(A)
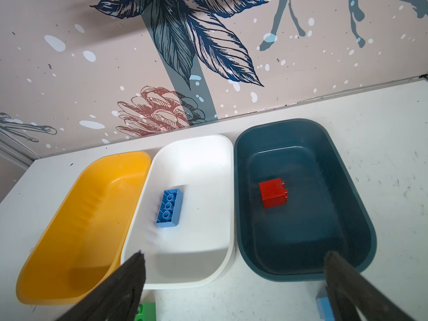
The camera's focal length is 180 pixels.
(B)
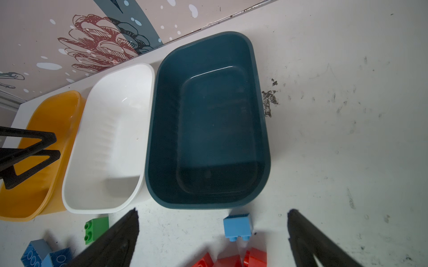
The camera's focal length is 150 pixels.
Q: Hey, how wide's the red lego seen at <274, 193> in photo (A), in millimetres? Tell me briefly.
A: About 42 millimeters across.
